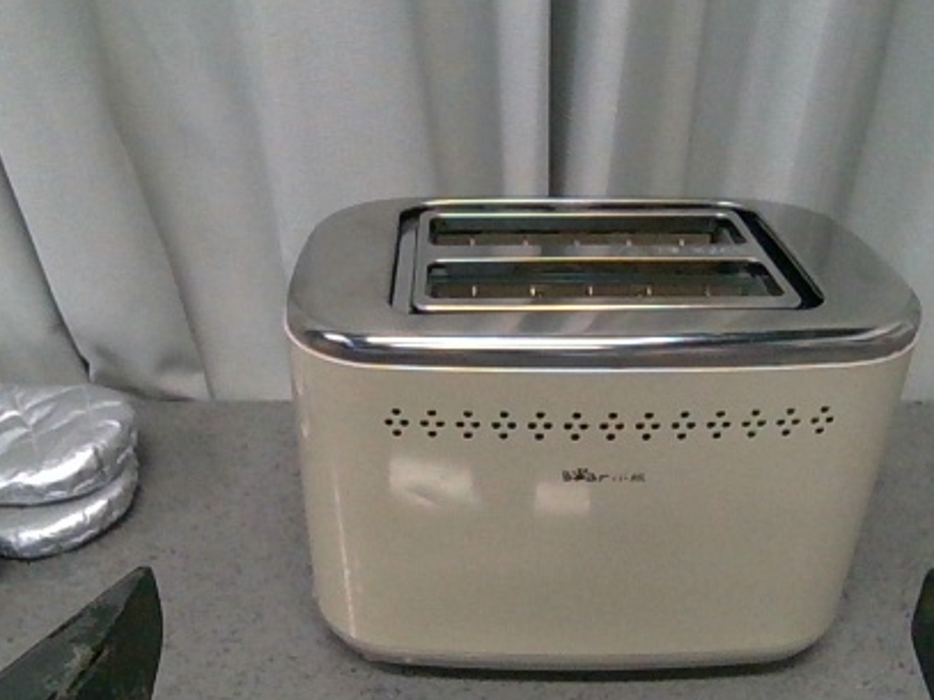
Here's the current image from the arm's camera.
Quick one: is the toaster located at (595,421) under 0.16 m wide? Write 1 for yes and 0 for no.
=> 0
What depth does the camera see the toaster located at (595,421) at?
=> 33.5 cm
